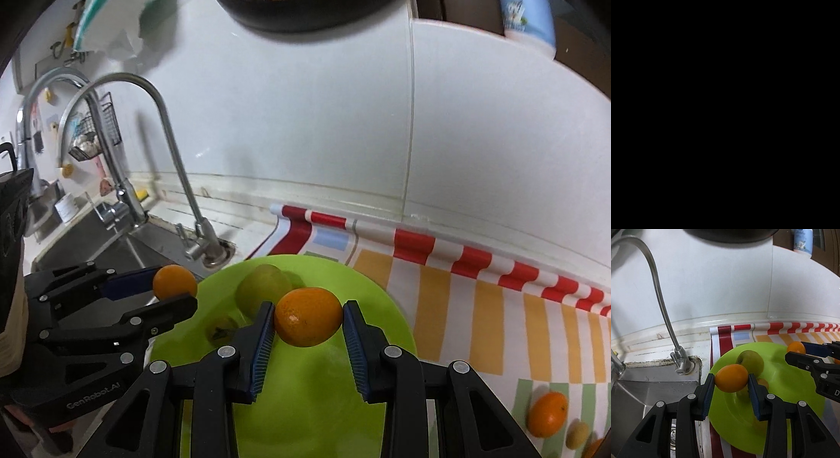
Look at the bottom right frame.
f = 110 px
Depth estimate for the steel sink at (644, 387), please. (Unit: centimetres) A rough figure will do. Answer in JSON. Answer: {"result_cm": 20}
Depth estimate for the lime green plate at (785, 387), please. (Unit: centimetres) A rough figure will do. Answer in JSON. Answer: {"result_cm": 16}
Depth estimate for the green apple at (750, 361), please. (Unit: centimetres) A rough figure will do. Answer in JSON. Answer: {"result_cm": 16}
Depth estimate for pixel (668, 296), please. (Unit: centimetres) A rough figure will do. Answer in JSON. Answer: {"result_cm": 22}
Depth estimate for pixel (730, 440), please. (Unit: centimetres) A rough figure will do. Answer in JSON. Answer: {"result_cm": 10}
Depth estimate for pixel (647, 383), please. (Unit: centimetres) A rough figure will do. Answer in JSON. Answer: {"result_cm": 21}
